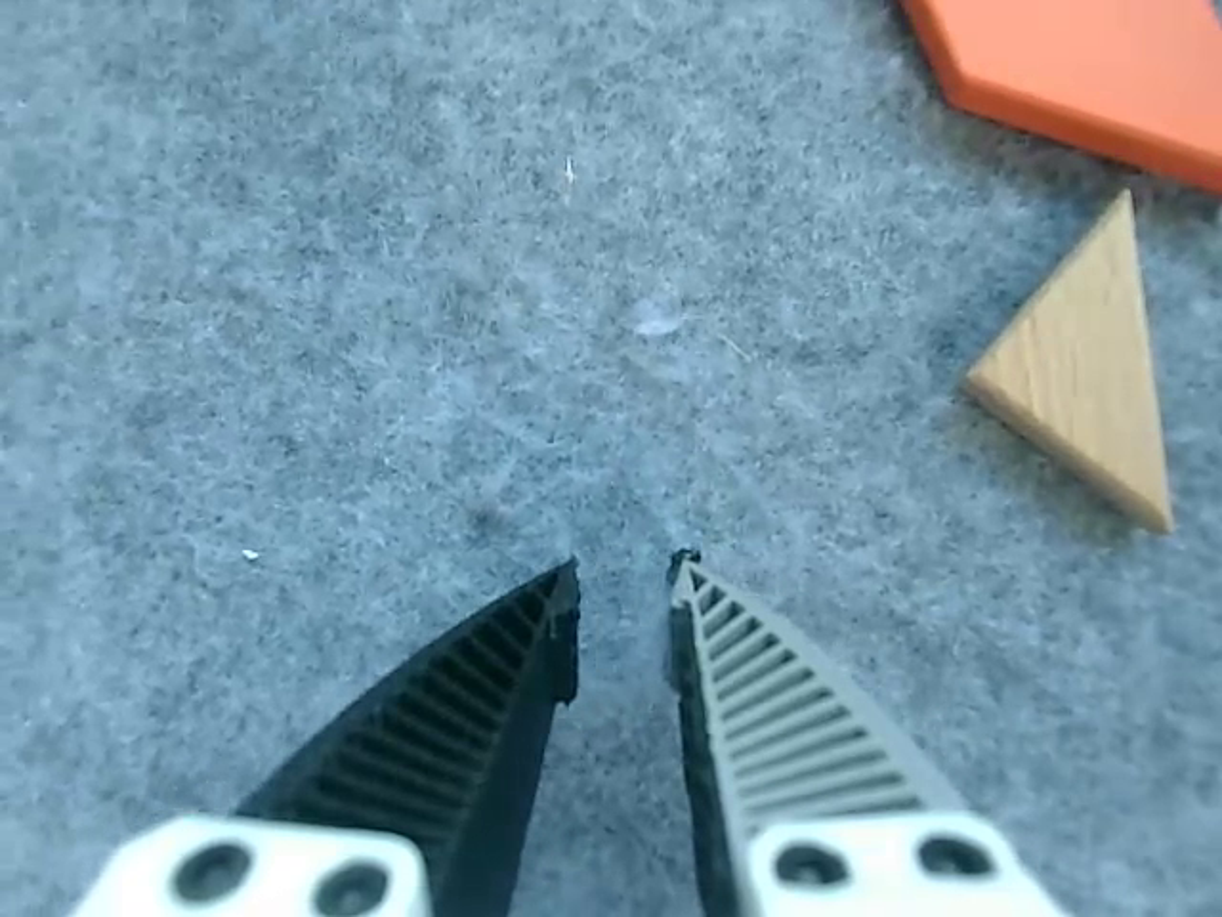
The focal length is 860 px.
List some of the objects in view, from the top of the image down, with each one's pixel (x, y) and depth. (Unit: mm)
orange plastic object: [1138, 83], 123 mm
wooden triangle block: [1072, 373], 122 mm

